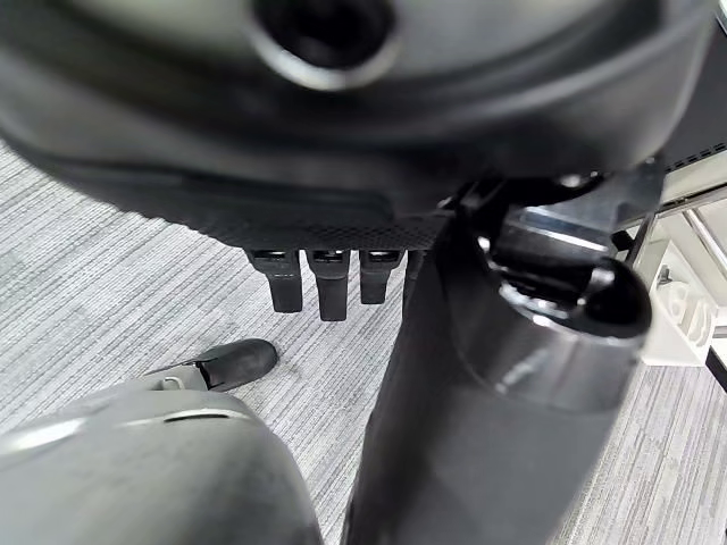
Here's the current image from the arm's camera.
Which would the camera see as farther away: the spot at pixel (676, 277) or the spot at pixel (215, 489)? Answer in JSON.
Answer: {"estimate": "spot at pixel (676, 277)"}
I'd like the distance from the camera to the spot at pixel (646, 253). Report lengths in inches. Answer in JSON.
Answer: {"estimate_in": 34.7}
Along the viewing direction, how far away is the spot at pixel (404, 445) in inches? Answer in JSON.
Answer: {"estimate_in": 2.7}
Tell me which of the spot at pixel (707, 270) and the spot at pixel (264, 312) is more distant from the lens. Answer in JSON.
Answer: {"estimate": "spot at pixel (707, 270)"}
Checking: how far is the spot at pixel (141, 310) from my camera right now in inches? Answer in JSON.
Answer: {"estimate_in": 20.9}
